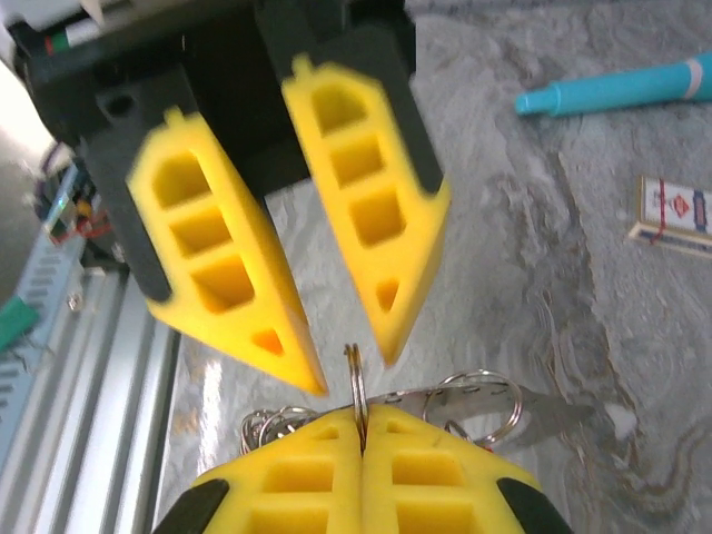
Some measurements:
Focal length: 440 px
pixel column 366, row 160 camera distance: 0.094 m
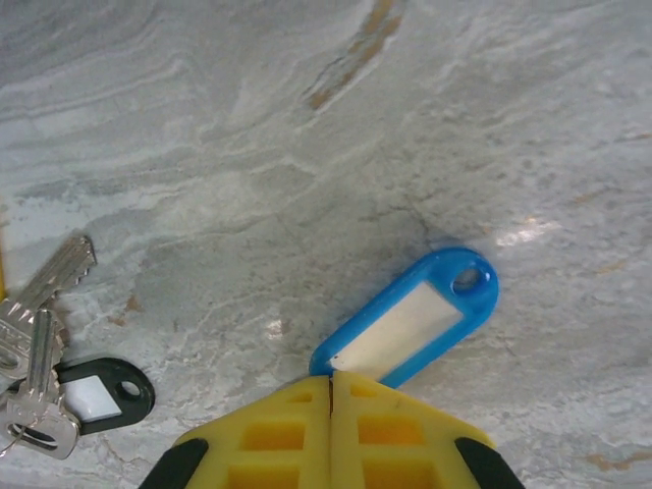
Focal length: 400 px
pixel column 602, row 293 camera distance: 0.083 m
